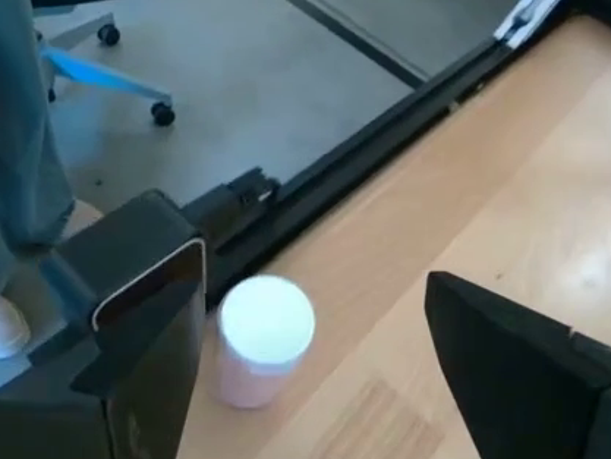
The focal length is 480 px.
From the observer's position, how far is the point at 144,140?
4.409ft

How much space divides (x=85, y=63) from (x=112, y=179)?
33.4 centimetres

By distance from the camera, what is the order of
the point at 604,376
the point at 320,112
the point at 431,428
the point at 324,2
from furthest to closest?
the point at 324,2
the point at 320,112
the point at 431,428
the point at 604,376

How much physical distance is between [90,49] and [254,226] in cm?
157.9

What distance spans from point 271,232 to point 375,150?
0.082 meters

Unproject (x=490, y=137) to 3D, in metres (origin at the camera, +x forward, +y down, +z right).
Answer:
(0.287, -0.055, 0.110)

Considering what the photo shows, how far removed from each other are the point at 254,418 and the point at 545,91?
28.4cm

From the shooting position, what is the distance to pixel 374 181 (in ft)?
0.833

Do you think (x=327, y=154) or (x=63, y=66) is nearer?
(x=327, y=154)

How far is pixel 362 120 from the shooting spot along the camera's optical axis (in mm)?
1566

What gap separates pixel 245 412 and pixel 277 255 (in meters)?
0.071

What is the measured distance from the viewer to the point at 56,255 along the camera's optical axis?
137mm

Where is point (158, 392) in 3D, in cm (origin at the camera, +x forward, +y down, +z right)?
(7.2, 2.5, -2.3)

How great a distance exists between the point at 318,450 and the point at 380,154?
5.97 inches

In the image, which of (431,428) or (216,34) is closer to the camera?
(431,428)

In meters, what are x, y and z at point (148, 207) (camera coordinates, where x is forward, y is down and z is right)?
(0.151, -0.007, -0.051)

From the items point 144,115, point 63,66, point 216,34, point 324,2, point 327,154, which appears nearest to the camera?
point 327,154

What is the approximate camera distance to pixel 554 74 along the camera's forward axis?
337 millimetres

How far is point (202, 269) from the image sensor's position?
16.2cm

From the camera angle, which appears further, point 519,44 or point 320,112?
point 320,112

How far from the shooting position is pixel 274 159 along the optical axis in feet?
4.609

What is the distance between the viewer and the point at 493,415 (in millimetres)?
86

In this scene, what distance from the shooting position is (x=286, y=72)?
162.7cm
